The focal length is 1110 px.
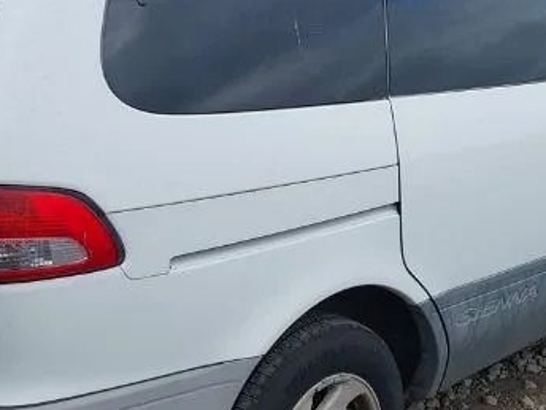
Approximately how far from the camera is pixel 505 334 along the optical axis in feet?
11.7

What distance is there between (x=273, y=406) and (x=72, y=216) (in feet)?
2.53

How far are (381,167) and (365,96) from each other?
0.63 feet

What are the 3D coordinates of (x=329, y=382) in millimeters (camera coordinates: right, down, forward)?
(147, 465, 2897)

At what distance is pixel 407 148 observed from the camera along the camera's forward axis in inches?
119

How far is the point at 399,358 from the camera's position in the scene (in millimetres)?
3349

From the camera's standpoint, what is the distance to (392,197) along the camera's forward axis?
117 inches

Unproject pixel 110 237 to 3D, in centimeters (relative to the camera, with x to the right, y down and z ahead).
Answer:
(-34, 7, 233)

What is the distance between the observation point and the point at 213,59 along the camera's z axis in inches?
103

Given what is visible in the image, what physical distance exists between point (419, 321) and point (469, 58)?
784 mm

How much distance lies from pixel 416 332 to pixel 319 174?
78 centimetres

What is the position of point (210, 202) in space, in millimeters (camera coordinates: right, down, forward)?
(-142, -5, 2499)

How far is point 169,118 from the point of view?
2472 mm

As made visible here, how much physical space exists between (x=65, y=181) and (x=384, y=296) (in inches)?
46.8

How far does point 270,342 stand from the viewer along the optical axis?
267 centimetres

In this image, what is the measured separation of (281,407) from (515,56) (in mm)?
1409

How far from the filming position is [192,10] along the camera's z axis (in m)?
2.61

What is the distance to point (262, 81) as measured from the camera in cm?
270
